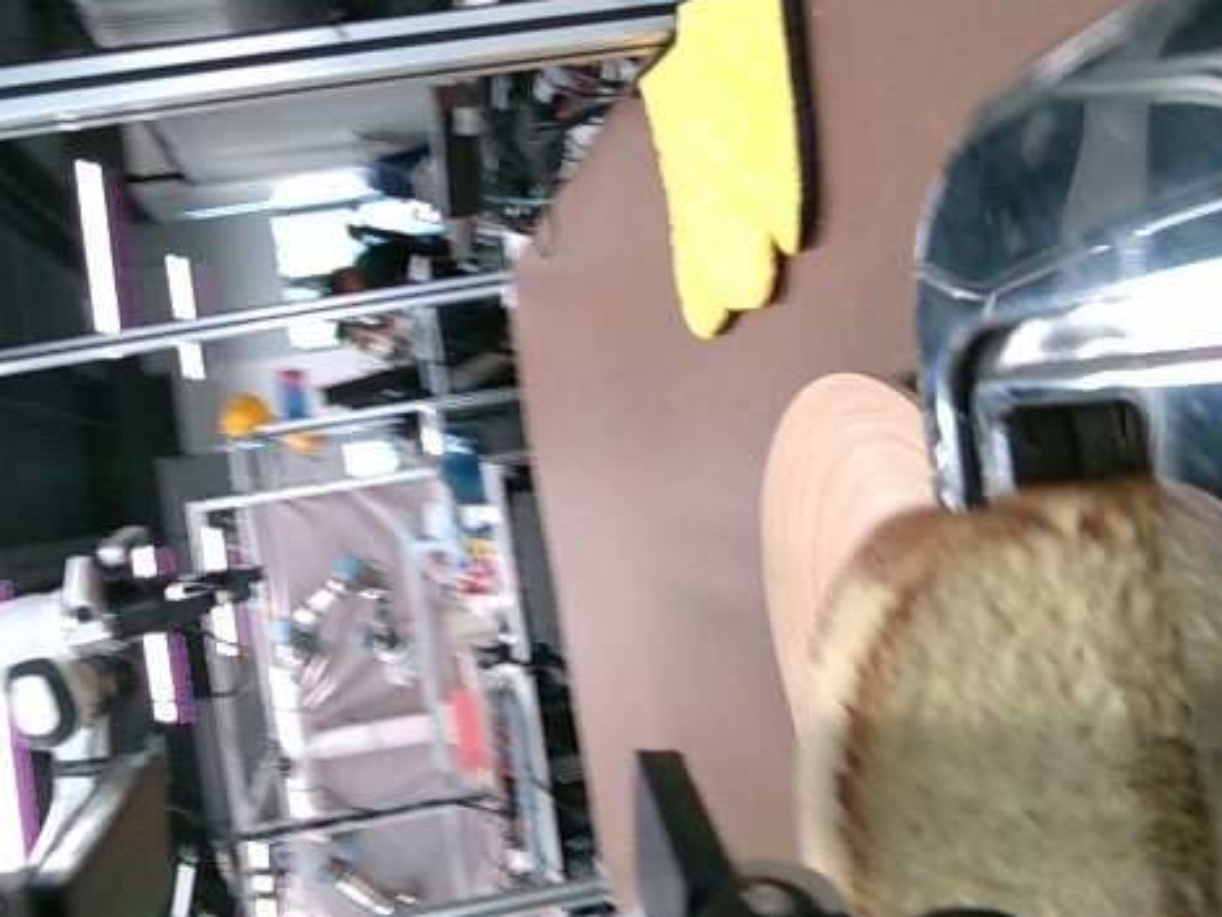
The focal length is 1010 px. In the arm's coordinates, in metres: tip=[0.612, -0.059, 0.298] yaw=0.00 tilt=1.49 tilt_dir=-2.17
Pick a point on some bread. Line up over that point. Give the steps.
Bread: pixel (1040, 738)
Where the gripper would land: (899, 703)
Error right in the picture ≈ 0.010 m
Error up in the picture ≈ 0.008 m, ignoring height (the point only appears below the landing spot because of the viewpoint)
Picture right, in the arm's axes = (cos(yaw), sin(yaw)) = (cos(0.00), sin(0.00)) = (1.000, 0.000)
Picture up, in the arm's axes = (-sin(yaw), cos(yaw)) = (0.000, 1.000)
Move = error right × picture right + error up × picture up = 0.010 × (1.000, 0.000) + 0.008 × (0.000, 1.000) = (0.010, 0.008) m
Goal = tip + move = (0.612, -0.059) + (0.010, 0.008) = (0.622, -0.051) m
Length of the move = √(0.010² + 0.008²) = 0.013 m
Lined up before moving (within 0.02 m)? 0.013 < 0.02, so yes
